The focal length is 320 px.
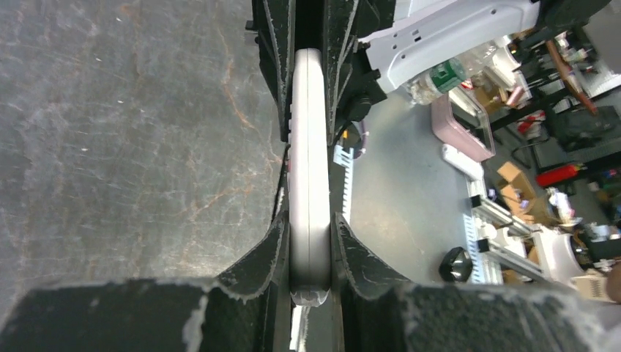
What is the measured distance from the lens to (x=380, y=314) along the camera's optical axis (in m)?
0.041

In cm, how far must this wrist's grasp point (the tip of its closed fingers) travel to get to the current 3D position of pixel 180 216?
25.8

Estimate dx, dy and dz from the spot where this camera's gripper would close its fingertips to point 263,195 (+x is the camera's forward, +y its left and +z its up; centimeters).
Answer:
(28.3, 6.8, -0.7)

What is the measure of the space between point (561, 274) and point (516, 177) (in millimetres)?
1997

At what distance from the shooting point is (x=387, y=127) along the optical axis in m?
0.678

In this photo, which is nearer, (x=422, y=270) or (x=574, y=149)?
(x=422, y=270)

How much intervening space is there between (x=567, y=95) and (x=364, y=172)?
3522mm

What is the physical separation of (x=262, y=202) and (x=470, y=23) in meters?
0.341

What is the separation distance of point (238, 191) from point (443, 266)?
0.414 m

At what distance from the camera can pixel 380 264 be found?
86 millimetres

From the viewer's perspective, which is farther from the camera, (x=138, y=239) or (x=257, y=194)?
(x=257, y=194)

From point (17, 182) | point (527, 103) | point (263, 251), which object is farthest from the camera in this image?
point (527, 103)

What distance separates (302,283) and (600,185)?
18.183 feet

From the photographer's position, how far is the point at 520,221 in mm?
816

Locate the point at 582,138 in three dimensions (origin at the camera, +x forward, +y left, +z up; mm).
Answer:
(3176, -2708, 385)

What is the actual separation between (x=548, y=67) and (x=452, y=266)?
375.9 centimetres

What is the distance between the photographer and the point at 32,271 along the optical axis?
0.267 metres

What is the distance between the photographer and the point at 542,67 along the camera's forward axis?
335.2 centimetres

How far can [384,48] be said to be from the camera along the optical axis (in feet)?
1.378

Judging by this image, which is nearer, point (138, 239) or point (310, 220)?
point (310, 220)

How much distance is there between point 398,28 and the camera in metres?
0.423

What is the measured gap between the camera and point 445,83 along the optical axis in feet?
2.425

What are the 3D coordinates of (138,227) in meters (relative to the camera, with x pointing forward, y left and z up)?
(0.328, 0.184, -0.053)

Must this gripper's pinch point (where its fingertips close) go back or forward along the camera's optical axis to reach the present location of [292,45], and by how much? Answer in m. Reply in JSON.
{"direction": "forward", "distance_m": 0.019}

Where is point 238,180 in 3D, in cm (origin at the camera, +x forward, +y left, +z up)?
(41.9, 10.2, -0.4)

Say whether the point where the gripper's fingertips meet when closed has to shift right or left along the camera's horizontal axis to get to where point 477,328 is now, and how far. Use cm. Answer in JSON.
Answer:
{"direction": "right", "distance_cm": 1.8}

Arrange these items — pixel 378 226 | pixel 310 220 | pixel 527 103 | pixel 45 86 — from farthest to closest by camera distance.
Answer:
1. pixel 527 103
2. pixel 378 226
3. pixel 45 86
4. pixel 310 220
